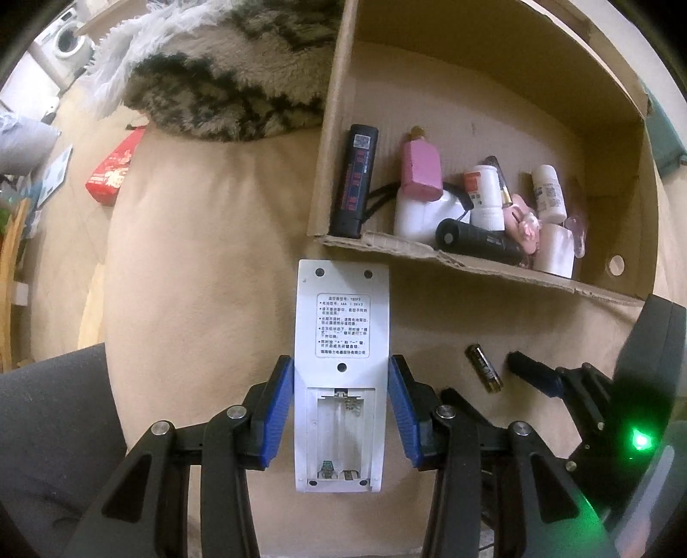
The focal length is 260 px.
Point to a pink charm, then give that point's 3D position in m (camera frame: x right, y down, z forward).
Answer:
(526, 222), at (0.143, -0.053, 0.163)

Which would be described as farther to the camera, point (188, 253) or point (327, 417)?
point (188, 253)

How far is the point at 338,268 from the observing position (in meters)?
0.126

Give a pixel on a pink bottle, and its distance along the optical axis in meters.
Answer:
[421,165], 0.141 meters

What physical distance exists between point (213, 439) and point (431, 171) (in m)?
0.167

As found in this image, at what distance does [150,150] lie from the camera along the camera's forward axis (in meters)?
0.165

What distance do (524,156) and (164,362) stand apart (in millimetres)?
327

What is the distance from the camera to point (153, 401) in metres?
0.139

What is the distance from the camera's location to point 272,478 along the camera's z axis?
5.53 inches

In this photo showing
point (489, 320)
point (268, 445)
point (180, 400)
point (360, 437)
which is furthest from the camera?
point (489, 320)

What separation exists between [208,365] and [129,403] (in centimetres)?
8.3

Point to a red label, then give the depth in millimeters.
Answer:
[473,180], 157 millimeters

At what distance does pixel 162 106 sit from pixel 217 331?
190 mm

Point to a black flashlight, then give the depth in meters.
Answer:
[476, 240], 0.143 meters

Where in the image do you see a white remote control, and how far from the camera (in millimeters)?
[341, 343], 120 millimeters

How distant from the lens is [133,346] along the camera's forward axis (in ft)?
0.469

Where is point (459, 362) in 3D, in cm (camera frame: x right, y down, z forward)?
(8.1, 4.8, 16.4)

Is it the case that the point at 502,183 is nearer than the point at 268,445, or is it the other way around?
the point at 268,445

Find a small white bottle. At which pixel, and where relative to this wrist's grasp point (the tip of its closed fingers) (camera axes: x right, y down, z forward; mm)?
(548,193), offset (166, -114, 22)

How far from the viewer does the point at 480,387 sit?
164 mm

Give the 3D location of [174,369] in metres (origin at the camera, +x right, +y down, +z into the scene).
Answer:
(-0.110, 0.051, 0.144)

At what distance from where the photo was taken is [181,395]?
14.2cm

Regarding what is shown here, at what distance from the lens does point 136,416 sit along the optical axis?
135 millimetres
